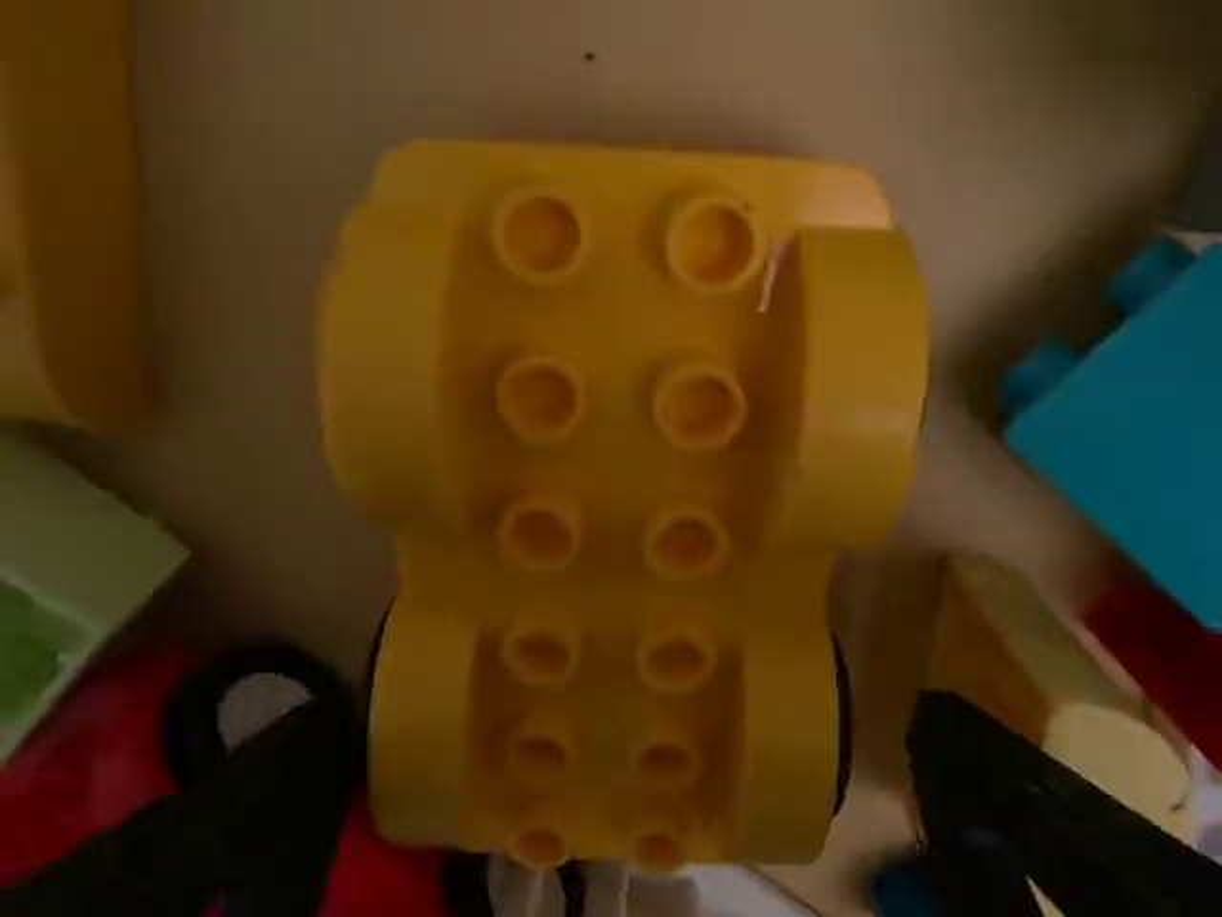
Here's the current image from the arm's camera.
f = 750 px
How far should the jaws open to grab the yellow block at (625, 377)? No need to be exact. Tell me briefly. A gripper closing on the yellow block at (625, 377) needs an opening of about 5cm.
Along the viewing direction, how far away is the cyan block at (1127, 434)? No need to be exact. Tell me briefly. Looking through the camera, the cyan block at (1127, 434) is about 8cm away.
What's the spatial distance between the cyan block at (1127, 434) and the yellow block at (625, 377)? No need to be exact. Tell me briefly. The 3D distance between the cyan block at (1127, 434) and the yellow block at (625, 377) comes to 6cm.
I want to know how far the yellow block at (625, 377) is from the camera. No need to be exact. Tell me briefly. Looking through the camera, the yellow block at (625, 377) is about 7cm away.
